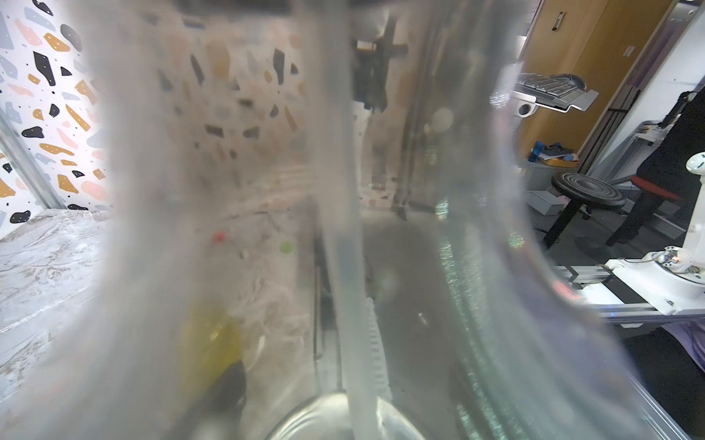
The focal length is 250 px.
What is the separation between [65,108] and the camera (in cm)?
57.3

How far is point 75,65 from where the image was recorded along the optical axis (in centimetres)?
53.6

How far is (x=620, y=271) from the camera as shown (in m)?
0.64

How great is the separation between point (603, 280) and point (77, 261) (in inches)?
49.89

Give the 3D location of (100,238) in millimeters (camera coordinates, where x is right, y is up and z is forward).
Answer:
(-598, -20, 595)

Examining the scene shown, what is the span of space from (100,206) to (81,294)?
34.7cm

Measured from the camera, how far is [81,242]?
578 mm

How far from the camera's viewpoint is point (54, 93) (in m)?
0.56

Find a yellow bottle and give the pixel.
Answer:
(210, 342)

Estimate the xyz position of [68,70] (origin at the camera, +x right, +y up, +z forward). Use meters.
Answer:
(-0.610, 0.327, 0.538)

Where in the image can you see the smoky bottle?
[266, 197]

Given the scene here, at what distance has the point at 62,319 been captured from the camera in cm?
44.2

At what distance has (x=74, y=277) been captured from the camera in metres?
0.51

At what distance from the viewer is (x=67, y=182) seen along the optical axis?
2.166 feet
